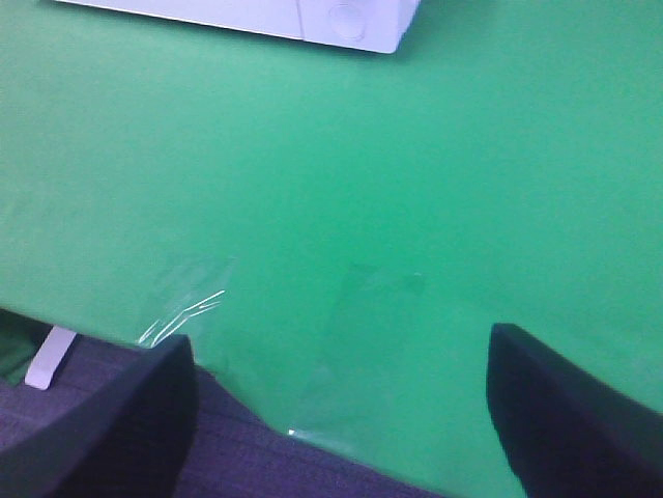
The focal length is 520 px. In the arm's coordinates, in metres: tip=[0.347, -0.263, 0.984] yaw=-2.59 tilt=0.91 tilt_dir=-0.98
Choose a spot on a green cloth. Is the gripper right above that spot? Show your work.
Green cloth: pixel (435, 156)
Where the gripper would land: (340, 481)
Gap right in the image ≈ 0.083 m
Gap up in the image ≈ 0.239 m
Image right, in the arm's axes = (cos(yaw), sin(yaw)) = (cos(-2.59), sin(-2.59)) = (-0.852, -0.524)
Image up, in the arm's axes = (-sin(yaw), cos(yaw)) = (0.524, -0.852)
Move = gap right · image right + gap up · image up = 0.083 · (-0.852, -0.524) + 0.239 · (0.524, -0.852) = (0.055, -0.247) m
Target = tip + move = (0.347, -0.263) + (0.055, -0.247) = (0.402, -0.510) m
Distance to move = √(0.055² + (-0.247)²) = 0.253 m
Lined up (within 0.02 m)? 0.253 ≥ 0.02, so no
